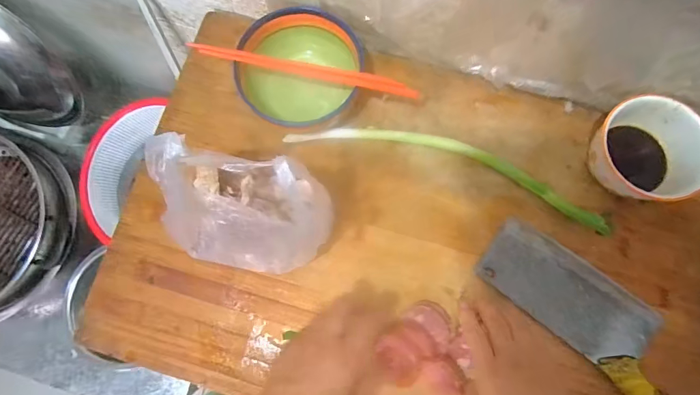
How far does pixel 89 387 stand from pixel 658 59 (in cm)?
98.2

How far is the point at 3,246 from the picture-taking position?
720 millimetres

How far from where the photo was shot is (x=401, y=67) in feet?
1.611

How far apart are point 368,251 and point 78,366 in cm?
65.7

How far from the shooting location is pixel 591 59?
39.1cm

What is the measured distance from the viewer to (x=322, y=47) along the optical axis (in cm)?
45.5

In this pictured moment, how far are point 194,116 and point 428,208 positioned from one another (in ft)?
0.992

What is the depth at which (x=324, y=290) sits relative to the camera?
1.404ft

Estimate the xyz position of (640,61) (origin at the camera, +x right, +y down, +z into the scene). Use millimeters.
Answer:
(272, -128, 367)

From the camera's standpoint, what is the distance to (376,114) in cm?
47.9

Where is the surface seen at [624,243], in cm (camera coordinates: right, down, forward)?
(30.7, 5.1, 43.7)

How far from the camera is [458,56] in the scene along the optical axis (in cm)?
45.7

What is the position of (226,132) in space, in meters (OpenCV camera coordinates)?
(-0.148, -0.077, 0.467)

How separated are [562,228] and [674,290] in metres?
0.130

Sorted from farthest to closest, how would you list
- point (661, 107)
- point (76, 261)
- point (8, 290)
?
1. point (76, 261)
2. point (8, 290)
3. point (661, 107)

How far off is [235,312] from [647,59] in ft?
1.576

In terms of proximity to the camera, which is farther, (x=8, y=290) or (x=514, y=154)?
(x=8, y=290)

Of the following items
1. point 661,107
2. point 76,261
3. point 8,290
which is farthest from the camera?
point 76,261

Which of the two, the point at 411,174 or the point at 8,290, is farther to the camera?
the point at 8,290

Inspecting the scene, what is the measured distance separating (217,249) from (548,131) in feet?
1.319

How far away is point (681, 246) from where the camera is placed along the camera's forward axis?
1.392 feet

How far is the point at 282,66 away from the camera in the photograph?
1.379ft

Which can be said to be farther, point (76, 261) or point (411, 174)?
point (76, 261)
